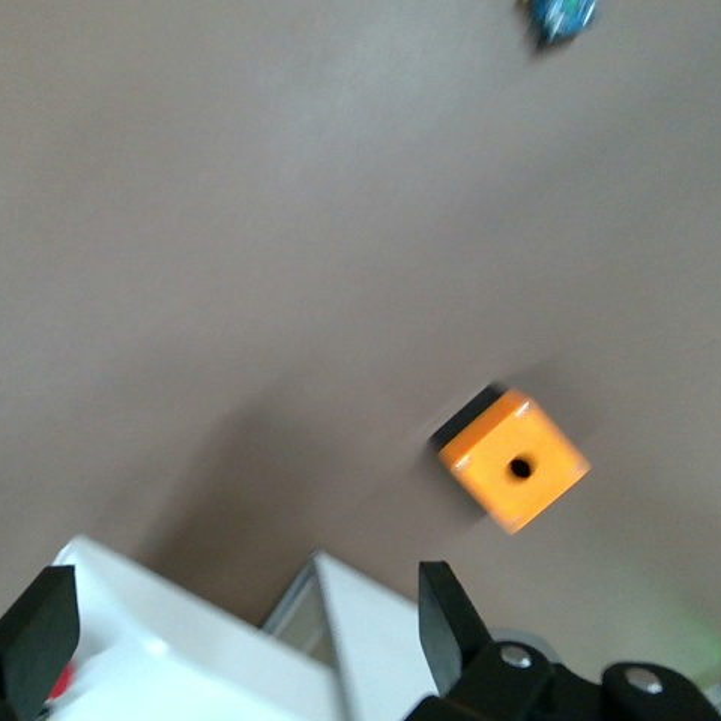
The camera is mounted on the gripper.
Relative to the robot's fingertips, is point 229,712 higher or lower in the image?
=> Lower
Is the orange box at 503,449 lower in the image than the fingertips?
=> No
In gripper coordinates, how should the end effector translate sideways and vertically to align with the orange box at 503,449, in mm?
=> 175 mm to the right / 36 mm down
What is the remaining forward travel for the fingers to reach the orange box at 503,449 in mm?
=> About 264 mm
